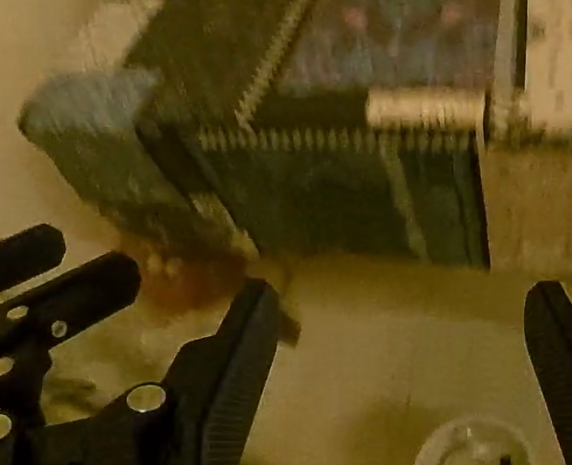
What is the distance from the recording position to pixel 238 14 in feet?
1.653

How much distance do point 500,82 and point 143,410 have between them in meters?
0.334

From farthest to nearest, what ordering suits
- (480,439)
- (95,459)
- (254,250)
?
(480,439)
(254,250)
(95,459)

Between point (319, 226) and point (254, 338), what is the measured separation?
0.408 metres

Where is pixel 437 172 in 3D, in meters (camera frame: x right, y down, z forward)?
(0.112, -0.043, 0.384)

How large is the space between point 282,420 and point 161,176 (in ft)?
2.139

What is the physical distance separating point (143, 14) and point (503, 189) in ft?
1.476

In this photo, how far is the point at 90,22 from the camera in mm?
615

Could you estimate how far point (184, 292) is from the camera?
44.76 inches

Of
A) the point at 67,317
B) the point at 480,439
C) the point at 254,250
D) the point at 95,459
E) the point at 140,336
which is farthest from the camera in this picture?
the point at 140,336

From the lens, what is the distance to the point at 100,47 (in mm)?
572

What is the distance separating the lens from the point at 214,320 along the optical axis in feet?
3.823

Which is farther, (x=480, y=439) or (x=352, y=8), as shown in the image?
(x=480, y=439)

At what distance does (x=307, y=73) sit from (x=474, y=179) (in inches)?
6.18

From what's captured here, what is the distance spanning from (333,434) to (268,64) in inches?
29.15

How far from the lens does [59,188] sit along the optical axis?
1.114 meters

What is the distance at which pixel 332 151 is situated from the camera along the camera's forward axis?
0.402 metres

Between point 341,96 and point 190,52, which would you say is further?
point 190,52

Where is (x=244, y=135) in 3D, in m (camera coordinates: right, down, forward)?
(-0.034, -0.076, 0.421)

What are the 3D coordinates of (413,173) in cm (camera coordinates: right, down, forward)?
(9.5, -4.4, 39.4)

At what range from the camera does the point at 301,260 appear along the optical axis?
3.848ft

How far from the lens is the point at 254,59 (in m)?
0.454

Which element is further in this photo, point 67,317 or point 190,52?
point 190,52
